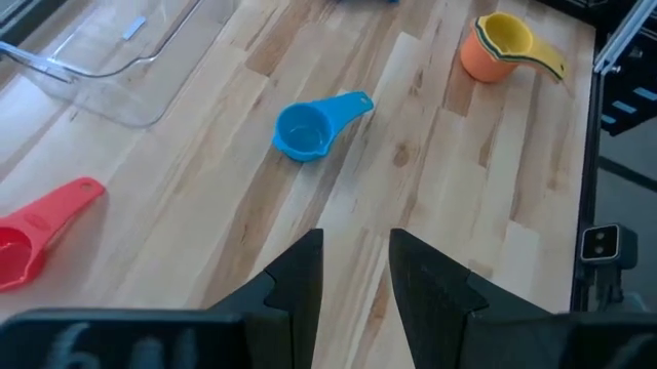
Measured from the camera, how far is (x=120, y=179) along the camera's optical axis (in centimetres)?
35.6

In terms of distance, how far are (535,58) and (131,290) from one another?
558 millimetres

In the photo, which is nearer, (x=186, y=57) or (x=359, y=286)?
(x=359, y=286)

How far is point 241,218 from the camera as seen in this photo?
1.194 feet

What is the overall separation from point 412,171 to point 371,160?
55mm

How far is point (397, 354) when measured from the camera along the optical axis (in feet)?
1.13

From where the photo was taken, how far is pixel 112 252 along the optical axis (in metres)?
0.33

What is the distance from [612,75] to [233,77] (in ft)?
2.33

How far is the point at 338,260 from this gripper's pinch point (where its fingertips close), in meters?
0.26

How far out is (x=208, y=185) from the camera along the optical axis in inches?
14.58

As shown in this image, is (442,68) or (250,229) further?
(442,68)

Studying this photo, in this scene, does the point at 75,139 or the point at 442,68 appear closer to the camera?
the point at 75,139

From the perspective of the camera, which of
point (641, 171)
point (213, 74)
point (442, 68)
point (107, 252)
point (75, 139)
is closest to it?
point (107, 252)

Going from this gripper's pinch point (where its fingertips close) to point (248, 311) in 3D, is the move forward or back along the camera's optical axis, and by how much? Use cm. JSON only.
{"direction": "back", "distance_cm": 5.3}

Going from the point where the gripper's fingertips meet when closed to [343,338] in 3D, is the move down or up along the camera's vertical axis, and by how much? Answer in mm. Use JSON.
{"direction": "down", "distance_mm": 136}

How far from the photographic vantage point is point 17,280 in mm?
286

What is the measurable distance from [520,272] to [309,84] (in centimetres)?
35.4

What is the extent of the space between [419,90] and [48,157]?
454 millimetres

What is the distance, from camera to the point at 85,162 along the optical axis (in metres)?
0.36

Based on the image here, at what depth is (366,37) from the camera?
1.596 feet

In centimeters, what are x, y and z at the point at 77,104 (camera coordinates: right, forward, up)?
(-29.0, 37.7, 9.6)

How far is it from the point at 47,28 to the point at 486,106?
0.58 metres

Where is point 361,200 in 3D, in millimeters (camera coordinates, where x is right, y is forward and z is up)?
(37, 396, -15)

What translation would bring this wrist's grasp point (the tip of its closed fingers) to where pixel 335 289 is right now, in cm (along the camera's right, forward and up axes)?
(-0.6, 24.5, -9.0)

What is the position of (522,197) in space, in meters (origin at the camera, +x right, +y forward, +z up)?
(0.252, 0.436, -0.013)

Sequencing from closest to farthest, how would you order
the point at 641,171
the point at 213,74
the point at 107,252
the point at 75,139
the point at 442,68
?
the point at 107,252 < the point at 75,139 < the point at 213,74 < the point at 442,68 < the point at 641,171

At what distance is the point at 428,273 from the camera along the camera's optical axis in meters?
0.07
